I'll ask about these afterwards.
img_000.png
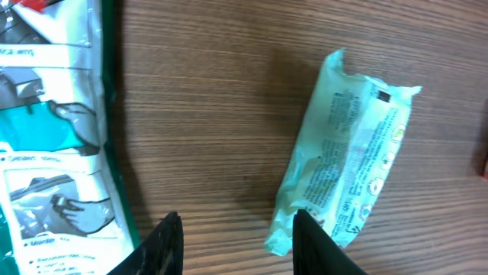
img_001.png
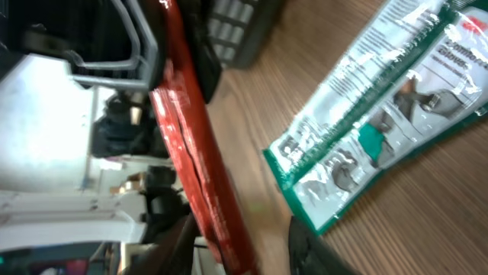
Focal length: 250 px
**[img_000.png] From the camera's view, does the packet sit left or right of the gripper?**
right

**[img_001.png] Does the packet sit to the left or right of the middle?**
right

